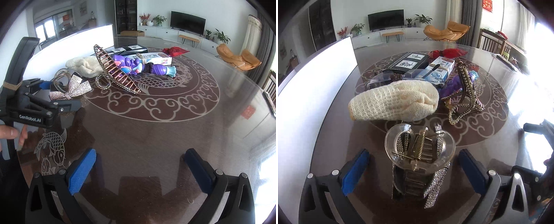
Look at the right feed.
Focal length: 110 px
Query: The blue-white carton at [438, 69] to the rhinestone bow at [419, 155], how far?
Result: I get 15.9 cm.
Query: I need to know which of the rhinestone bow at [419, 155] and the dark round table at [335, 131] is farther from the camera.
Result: the dark round table
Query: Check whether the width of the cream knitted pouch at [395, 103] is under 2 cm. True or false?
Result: false
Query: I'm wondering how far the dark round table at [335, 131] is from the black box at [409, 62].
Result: Roughly 16.9 cm in a straight line.
